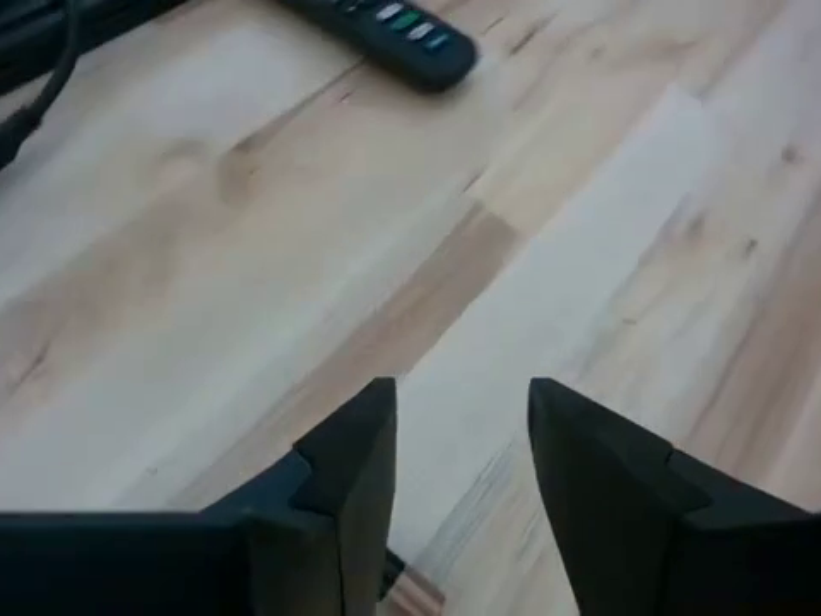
Is the separation between the black remote and the tool tip below 200 millimeters? Answer: no
